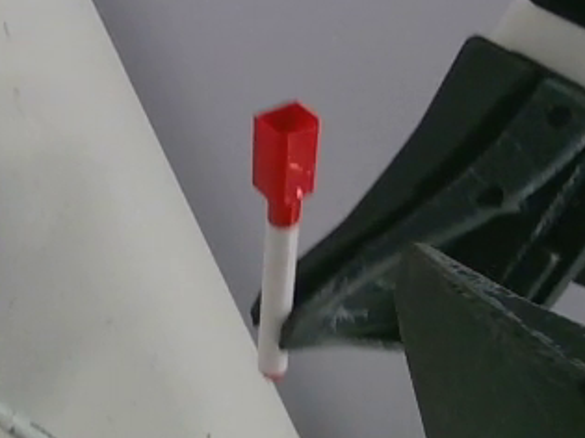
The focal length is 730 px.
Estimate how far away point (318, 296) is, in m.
0.223
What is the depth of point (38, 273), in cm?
39.8
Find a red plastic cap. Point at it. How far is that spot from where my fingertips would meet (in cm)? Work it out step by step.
Where the fingertips would meet: at (185, 259), depth ≈ 14.9 cm
Red plastic cap: at (285, 130), depth ≈ 17.8 cm
Ahead = object depth - fingertip depth = 17.8 - 14.9 = 2.9 cm
Right of the fingertips ≈ 2.4 cm
Down from the fingertips ≈ -2.8 cm
Total distance = sqrt(ahead^2 + right^2 + down^2) = sqrt(2.9^2 + 2.4^2 + (-2.8)^2) = 4.7 cm
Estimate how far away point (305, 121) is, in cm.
18.1
